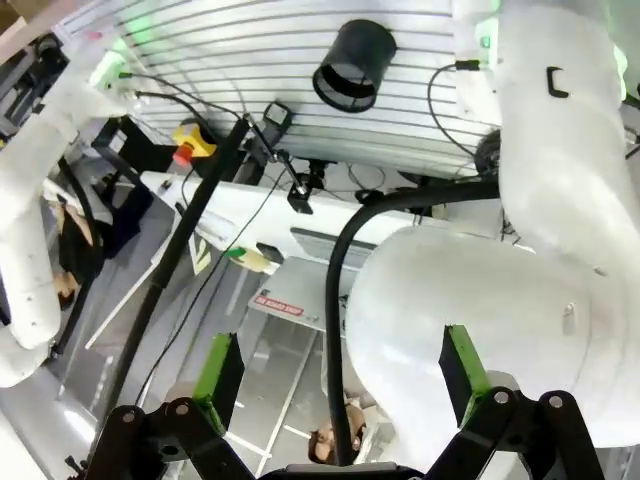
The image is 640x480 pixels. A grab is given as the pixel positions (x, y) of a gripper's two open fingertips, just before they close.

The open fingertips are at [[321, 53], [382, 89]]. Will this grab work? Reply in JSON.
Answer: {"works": true}

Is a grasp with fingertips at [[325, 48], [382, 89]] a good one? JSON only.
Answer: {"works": true}

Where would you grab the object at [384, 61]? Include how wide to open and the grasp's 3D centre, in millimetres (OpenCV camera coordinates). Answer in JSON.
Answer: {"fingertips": [[321, 53], [386, 84]], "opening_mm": 90, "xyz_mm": [43, -224, 415]}

